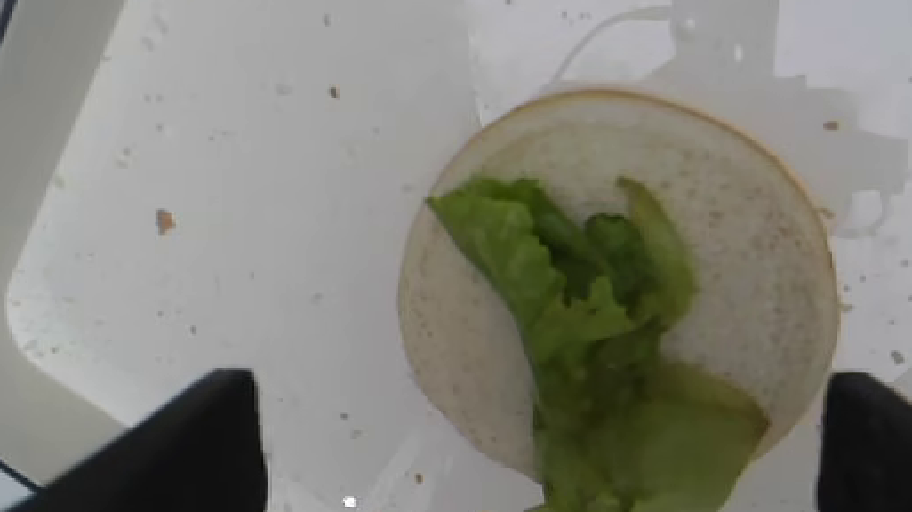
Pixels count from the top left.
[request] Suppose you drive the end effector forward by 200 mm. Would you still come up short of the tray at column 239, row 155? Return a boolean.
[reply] false
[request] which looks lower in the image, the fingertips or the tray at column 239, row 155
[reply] the fingertips
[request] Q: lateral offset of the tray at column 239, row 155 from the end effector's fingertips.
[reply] 74 mm to the left
